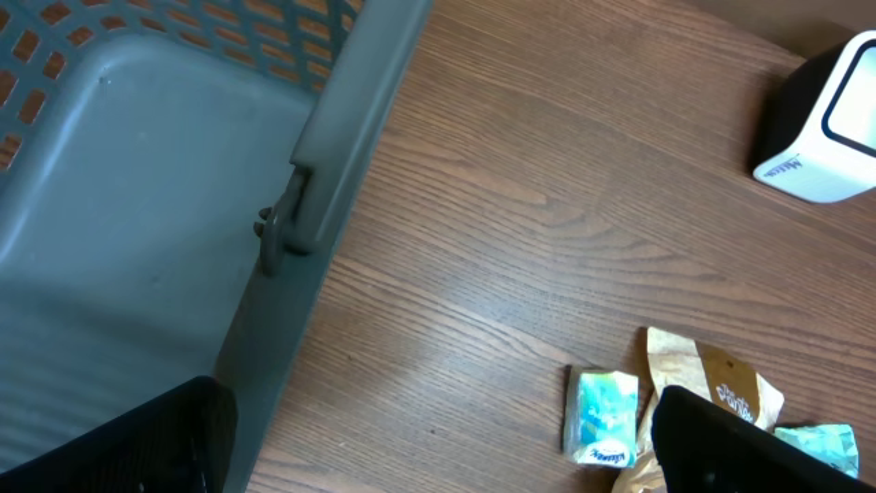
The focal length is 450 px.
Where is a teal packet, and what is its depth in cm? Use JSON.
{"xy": [600, 392], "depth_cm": 35.4}
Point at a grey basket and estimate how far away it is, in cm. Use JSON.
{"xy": [169, 95], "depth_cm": 34.8}
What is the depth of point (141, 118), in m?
0.343
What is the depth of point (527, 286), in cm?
39.2
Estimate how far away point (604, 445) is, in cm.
34.9
